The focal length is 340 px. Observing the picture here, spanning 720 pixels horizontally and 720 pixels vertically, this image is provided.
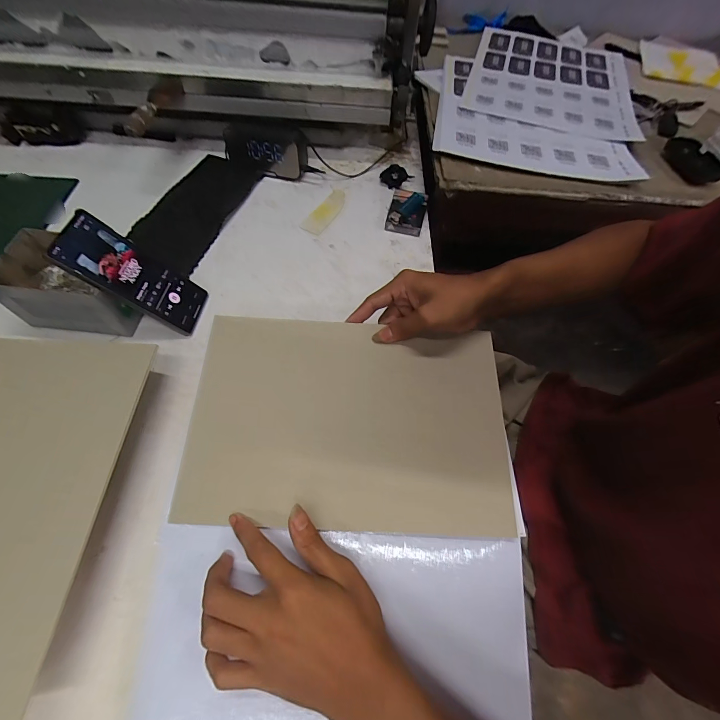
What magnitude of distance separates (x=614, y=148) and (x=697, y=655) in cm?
69.8

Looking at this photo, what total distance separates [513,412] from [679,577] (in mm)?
273

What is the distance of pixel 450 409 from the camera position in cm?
34.5

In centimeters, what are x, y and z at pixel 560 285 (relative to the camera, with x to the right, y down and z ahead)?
(21.3, -7.9, 36.5)

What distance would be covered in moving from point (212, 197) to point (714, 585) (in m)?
0.776

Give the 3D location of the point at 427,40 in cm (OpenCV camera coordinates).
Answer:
(10.8, -51.6, 55.6)

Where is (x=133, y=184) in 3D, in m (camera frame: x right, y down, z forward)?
(-0.417, -0.323, 0.634)

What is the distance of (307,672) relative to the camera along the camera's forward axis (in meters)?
0.227

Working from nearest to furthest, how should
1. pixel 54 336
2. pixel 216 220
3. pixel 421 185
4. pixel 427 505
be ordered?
pixel 427 505, pixel 54 336, pixel 216 220, pixel 421 185

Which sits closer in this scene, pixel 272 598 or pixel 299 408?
pixel 272 598

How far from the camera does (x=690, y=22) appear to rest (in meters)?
0.864

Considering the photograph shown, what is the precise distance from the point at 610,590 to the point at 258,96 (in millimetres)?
852

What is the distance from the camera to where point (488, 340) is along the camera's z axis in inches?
14.62

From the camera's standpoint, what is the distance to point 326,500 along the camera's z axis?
0.310 m

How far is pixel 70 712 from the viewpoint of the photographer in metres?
0.275

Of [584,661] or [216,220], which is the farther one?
[216,220]

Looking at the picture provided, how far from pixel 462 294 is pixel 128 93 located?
74.1 cm

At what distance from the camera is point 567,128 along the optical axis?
1.996ft

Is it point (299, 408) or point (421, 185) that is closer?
point (299, 408)

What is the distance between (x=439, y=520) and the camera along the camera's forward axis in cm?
30.5

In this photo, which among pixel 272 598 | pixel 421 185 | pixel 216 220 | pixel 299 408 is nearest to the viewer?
pixel 272 598

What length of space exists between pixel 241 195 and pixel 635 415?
0.663 m

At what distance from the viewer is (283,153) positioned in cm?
63.0
